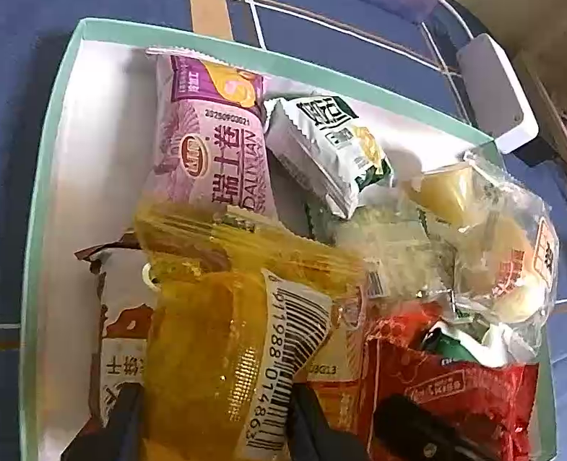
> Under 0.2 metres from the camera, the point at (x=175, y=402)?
Yep
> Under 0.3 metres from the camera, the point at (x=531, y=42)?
Nope
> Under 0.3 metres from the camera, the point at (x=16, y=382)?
Yep
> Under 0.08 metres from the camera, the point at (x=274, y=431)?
Nope
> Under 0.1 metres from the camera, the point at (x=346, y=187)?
Nope
